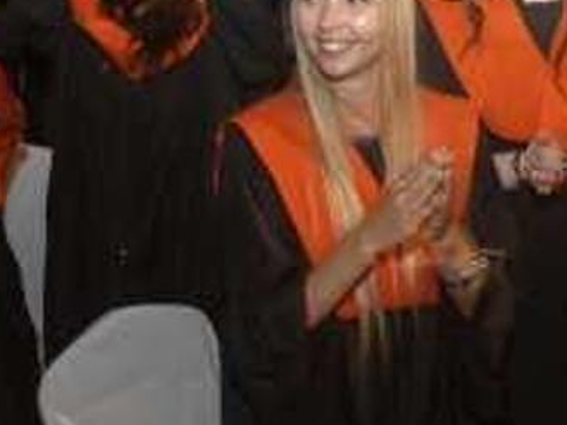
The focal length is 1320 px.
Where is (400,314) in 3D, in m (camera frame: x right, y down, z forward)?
(0.25, 0.22, 2.80)

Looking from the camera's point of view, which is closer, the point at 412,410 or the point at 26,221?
the point at 412,410

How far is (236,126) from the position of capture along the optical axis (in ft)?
8.90

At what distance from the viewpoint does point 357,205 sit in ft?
8.77

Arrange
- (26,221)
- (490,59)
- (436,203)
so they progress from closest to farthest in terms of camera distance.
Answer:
(436,203) → (490,59) → (26,221)

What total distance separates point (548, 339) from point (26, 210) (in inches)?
61.5

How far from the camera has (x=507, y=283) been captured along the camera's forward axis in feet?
9.28

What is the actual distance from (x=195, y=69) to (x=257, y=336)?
1.22 metres

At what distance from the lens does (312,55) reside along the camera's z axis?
8.73 ft

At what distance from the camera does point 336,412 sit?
280 cm

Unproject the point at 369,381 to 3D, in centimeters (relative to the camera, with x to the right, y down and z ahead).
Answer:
(18, 36, 279)

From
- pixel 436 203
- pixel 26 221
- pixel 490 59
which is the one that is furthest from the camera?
pixel 26 221

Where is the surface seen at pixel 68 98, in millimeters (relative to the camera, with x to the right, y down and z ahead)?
(-612, -325, 3817)

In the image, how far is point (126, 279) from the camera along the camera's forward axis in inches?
149

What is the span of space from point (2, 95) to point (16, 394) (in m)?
0.85

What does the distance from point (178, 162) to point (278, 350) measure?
118 cm

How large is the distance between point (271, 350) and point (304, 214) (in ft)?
0.93

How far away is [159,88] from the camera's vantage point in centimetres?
370

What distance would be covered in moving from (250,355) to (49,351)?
1.42 meters

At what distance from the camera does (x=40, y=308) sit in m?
4.04

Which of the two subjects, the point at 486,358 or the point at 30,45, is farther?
the point at 30,45

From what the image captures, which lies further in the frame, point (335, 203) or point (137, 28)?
point (137, 28)

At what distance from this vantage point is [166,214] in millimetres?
3790
